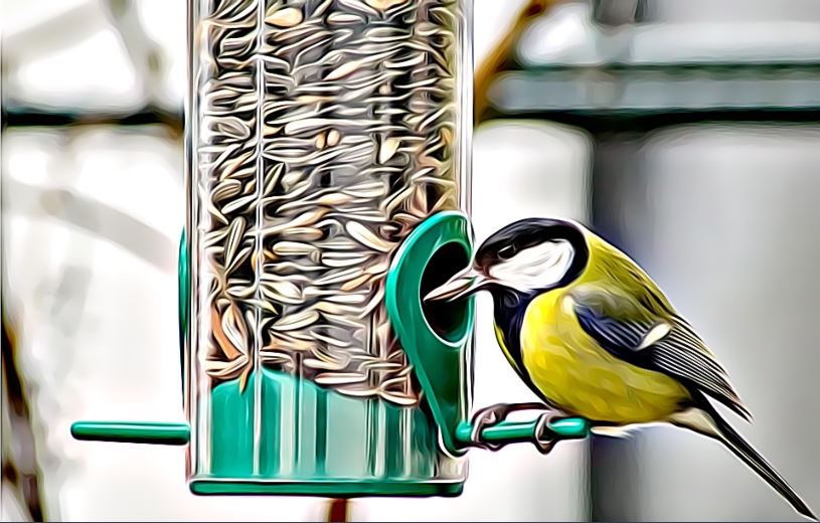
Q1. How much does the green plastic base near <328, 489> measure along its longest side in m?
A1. 0.080 meters

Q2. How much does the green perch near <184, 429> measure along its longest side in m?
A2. 0.154 meters

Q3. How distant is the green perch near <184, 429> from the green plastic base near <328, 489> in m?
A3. 0.049 meters

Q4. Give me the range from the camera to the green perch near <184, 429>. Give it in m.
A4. 0.474 meters

